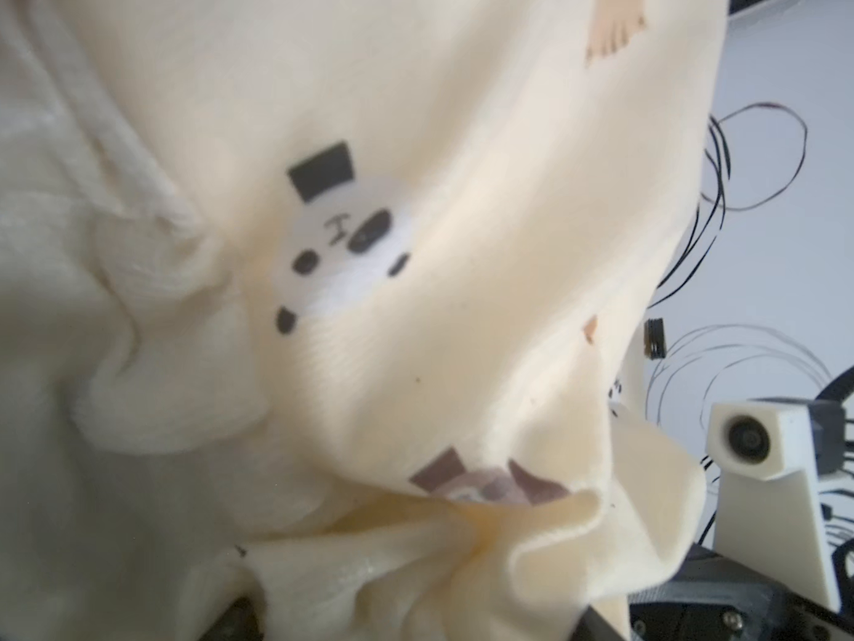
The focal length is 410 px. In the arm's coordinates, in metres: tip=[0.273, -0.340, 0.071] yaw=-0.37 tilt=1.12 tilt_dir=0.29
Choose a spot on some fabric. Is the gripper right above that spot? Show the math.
Fabric: pixel (249, 244)
Going straight down, the gripper lands at: (408, 603)
Offset right in the picture ≈ -0.046 m
Offset up in the picture ≈ 0.065 m
Picture right, in the arm's axes = (cos(yaw), sin(yaw)) = (cos(-0.37), sin(-0.37)) = (0.932, -0.362)
Picture up, in the arm's axes = (-sin(yaw), cos(yaw)) = (0.362, 0.932)
Move = offset right * picture right + offset up * picture up = -0.046 * (0.932, -0.362) + 0.065 * (0.362, 0.932) = (-0.019, 0.077) m
Goal = tip + move = (0.273, -0.340) + (-0.019, 0.077) = (0.254, -0.263) m
Length of the move = sqrt((-0.019)^2 + 0.077^2) = 0.079 m
Lined up (within 0.02 m)? 0.079 >= 0.02, so no
